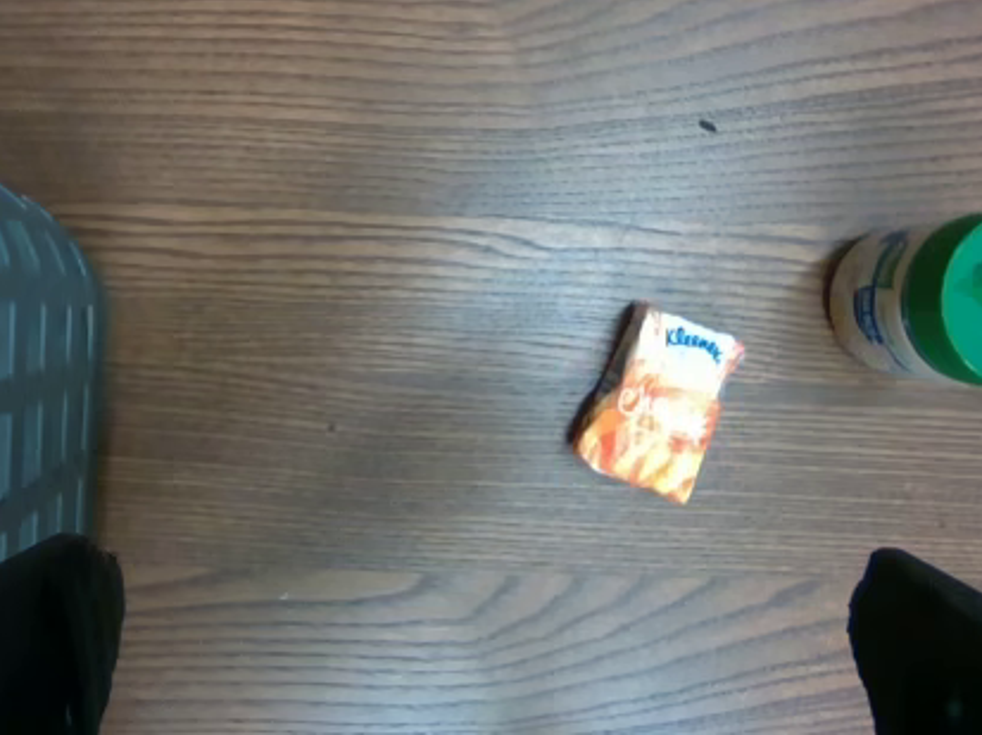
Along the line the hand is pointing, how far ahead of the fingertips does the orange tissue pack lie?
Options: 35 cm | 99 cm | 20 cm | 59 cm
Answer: 20 cm
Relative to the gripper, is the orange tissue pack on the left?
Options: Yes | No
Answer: No
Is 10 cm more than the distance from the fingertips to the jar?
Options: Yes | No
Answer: No
